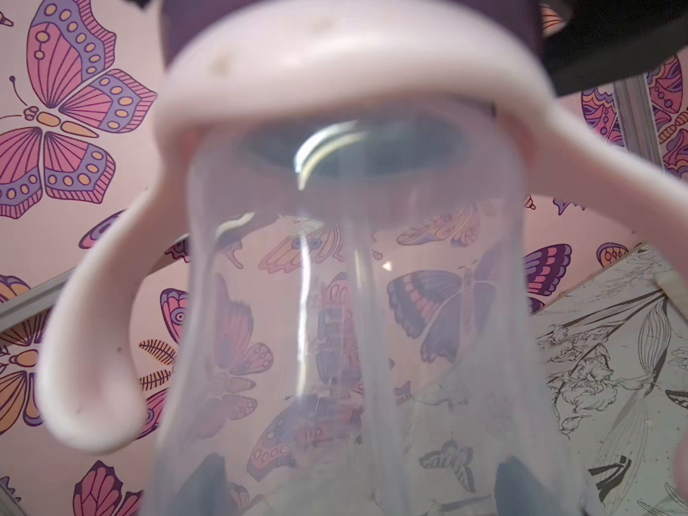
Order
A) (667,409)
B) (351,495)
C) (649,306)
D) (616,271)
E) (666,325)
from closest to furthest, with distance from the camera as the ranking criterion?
(351,495)
(667,409)
(666,325)
(649,306)
(616,271)

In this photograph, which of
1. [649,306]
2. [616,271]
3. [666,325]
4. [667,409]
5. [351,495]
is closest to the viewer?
[351,495]

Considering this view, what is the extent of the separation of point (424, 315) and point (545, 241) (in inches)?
27.35

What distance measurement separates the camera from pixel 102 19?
0.496 metres

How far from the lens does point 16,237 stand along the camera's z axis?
491 millimetres

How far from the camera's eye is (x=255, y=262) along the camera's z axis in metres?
0.069

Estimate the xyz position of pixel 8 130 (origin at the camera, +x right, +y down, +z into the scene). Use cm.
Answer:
(-43.4, -15.4, 48.4)

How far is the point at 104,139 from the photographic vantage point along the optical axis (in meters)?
0.506

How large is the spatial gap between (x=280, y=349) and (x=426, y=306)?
29 mm

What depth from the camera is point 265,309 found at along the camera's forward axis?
0.067 metres

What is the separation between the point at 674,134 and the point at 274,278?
839mm

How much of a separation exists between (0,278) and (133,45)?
0.343 m

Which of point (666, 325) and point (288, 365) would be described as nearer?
point (288, 365)

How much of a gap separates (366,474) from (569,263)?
29.53 inches

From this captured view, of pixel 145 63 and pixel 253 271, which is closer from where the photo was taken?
pixel 253 271

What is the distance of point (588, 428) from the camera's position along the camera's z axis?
0.377 m

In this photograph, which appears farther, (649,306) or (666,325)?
(649,306)

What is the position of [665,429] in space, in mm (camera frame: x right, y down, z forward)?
(333, 166, 335)

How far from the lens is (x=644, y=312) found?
1.629 feet

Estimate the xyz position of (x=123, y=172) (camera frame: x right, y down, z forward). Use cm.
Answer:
(-30.7, -11.1, 51.2)

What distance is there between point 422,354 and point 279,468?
0.103 ft

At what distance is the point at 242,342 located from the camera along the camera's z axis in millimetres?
67

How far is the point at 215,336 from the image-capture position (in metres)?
0.068
